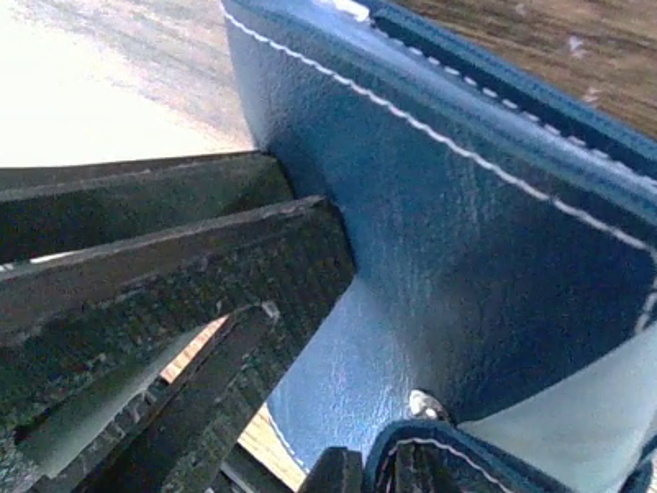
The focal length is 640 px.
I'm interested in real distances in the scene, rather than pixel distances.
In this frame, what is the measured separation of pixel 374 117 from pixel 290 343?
0.037 meters

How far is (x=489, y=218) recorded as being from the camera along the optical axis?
6.9cm

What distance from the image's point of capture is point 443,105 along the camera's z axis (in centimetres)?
6.8

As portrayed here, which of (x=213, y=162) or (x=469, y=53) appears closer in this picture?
(x=469, y=53)

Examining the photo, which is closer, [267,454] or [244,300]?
[244,300]

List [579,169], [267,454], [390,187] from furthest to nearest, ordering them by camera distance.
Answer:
[267,454] > [390,187] > [579,169]

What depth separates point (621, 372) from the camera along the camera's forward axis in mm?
65

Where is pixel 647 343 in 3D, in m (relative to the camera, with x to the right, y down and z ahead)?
(0.032, 0.010, 0.061)

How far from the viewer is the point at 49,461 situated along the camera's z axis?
10.9 cm

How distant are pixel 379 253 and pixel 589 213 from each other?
0.117ft

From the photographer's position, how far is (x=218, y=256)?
0.080 meters

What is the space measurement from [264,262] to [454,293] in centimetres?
2.5

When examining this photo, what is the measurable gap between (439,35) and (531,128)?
0.063 feet

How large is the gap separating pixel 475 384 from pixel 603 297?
1.06 inches

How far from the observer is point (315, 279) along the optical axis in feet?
0.305

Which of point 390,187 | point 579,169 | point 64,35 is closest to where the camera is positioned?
point 579,169

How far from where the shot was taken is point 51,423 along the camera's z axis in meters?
0.108

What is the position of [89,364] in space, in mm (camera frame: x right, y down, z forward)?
(-26, 13, 72)

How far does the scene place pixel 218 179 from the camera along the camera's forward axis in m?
0.100

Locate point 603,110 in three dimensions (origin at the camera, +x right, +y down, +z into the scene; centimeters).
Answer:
(3.1, -1.5, 7.1)

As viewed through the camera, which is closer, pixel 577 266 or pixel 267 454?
pixel 577 266

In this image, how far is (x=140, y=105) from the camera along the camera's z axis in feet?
0.514

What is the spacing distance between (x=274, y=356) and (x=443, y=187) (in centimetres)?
3.7
